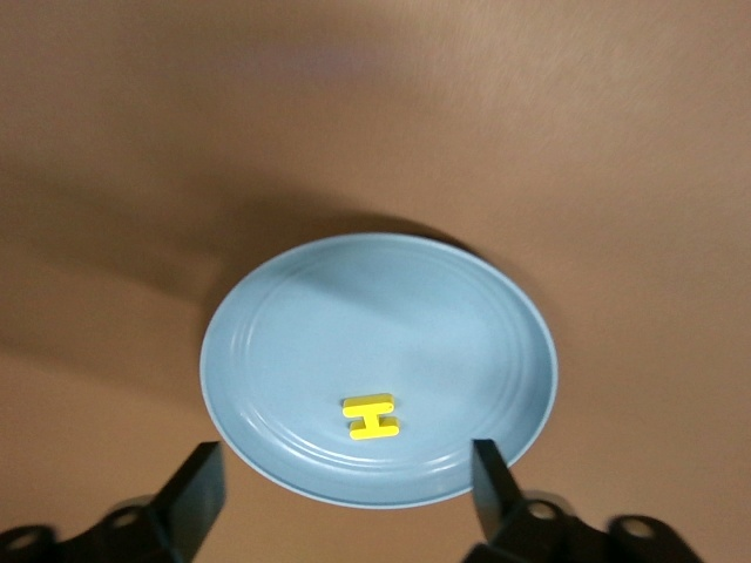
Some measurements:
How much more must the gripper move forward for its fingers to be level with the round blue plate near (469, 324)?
~89 millimeters.
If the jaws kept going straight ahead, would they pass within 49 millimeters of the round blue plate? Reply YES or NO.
NO.
